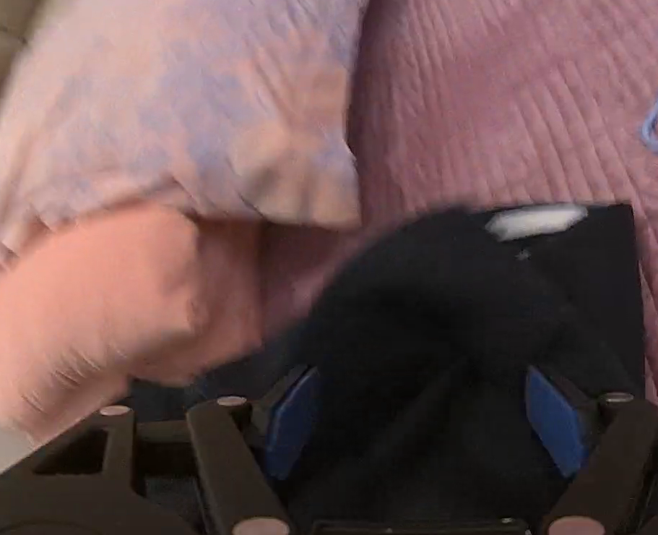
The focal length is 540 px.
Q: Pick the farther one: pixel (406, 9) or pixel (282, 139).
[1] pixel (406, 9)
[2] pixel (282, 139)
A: [1] pixel (406, 9)
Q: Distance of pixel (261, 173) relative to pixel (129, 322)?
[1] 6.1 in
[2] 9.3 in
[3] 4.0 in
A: [1] 6.1 in
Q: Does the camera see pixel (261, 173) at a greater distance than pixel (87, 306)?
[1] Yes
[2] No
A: [2] No
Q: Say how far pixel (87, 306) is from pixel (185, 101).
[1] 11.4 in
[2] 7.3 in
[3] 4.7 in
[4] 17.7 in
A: [2] 7.3 in
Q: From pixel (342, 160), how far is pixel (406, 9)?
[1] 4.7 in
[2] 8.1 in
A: [2] 8.1 in
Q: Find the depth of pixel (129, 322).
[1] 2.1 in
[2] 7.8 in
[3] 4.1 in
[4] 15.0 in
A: [4] 15.0 in
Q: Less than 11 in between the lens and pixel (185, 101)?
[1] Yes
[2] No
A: [2] No
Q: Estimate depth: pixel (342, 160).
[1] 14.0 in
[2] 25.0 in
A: [1] 14.0 in
